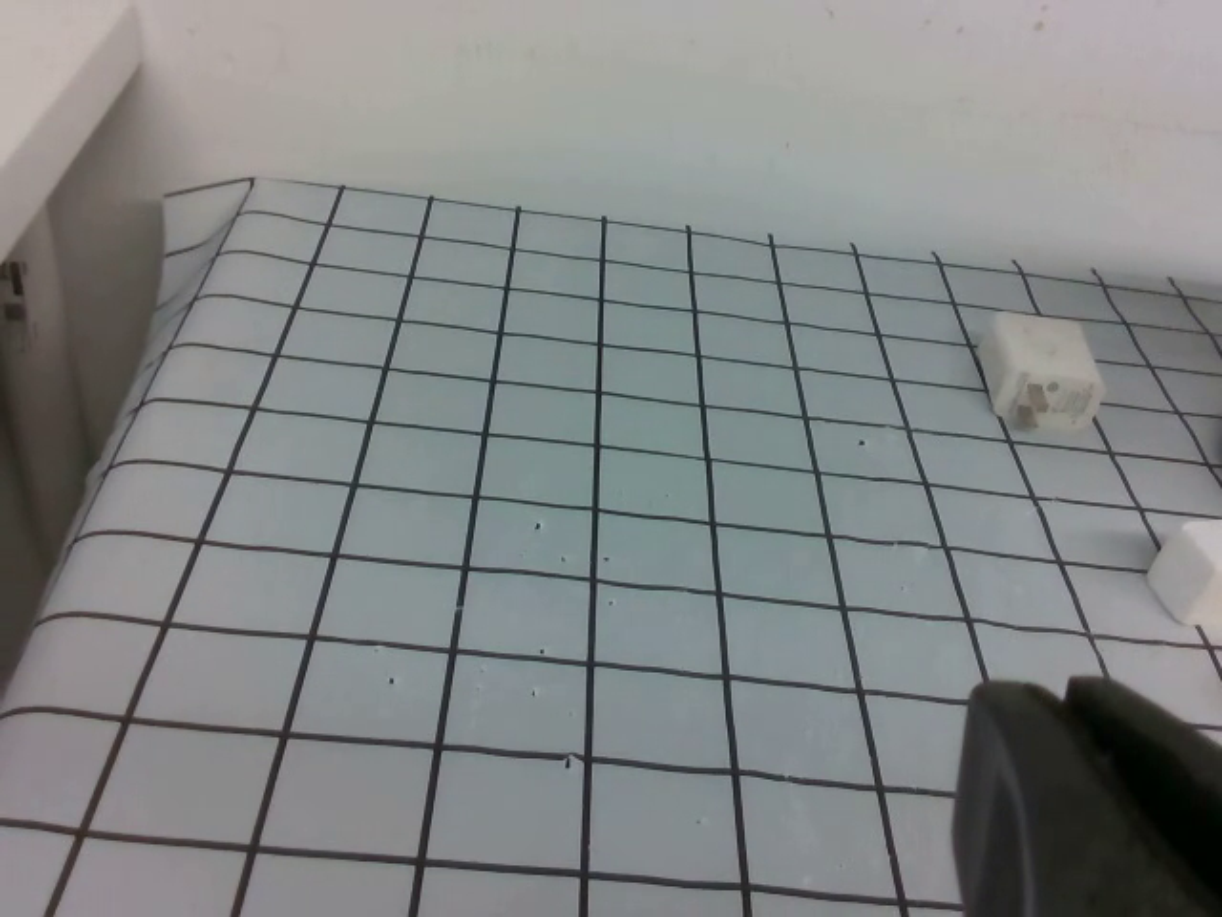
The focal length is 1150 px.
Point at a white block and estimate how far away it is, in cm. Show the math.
Pixel: (1041, 373)
Edge pixels: (982, 366), (1101, 379)
Span in the image = √((1101 - 982)² + (379 - 366)²) = 120 px
True span ≈ 5.8 cm
Depth = focal length × true span / span in the image = 1150 × 5.8 / 120 = 55.6 cm
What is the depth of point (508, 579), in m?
0.445
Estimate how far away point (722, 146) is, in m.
0.684
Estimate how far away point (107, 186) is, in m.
0.695
